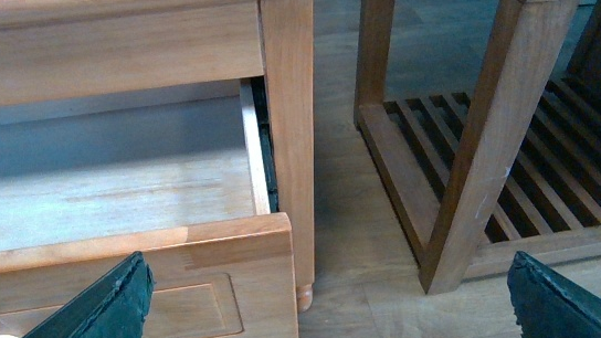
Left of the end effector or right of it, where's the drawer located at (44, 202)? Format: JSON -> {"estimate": "left"}
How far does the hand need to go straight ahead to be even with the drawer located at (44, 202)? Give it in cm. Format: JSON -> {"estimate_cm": 25.5}
